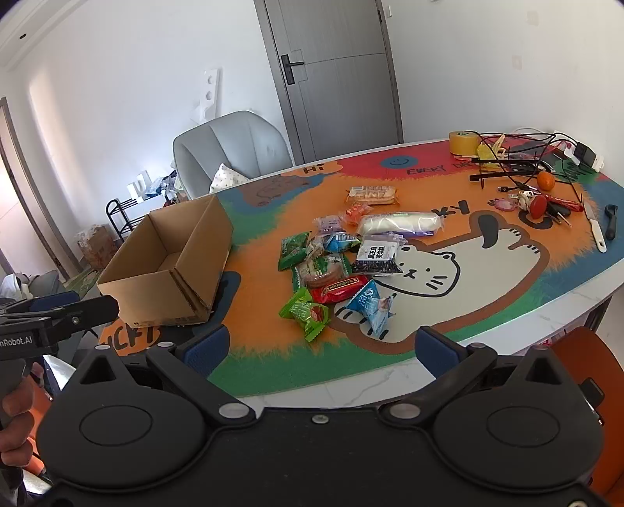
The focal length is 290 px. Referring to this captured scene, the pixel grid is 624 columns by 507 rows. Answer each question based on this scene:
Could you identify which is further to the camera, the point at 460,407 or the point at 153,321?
the point at 153,321

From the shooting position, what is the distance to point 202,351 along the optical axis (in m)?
0.104

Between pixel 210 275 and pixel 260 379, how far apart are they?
16.7cm

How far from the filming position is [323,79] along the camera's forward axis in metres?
1.811

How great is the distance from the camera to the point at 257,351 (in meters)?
0.320

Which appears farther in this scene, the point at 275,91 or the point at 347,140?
the point at 347,140

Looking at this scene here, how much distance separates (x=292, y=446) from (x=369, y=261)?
32.2 centimetres

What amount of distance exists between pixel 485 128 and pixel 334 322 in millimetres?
1177

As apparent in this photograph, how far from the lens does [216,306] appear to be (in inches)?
15.61

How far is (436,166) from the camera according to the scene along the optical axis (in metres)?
0.618

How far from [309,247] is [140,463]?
36.4 centimetres

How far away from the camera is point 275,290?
40.0 cm

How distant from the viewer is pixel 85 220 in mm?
2135

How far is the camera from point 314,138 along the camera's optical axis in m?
2.074

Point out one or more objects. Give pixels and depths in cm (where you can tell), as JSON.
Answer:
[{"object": "yellow tape roll", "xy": [462, 142], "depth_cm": 62.7}, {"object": "blue packet", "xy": [370, 307], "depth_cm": 30.3}, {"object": "red packet", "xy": [339, 289], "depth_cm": 34.6}, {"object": "white knife", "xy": [594, 226]}, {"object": "green packet", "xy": [306, 314], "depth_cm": 31.9}]

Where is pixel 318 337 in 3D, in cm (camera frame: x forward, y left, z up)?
(32.1, 0.2, -9.0)

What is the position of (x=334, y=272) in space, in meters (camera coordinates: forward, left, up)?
(0.366, -0.017, -0.018)

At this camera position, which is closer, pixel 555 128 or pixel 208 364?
pixel 208 364
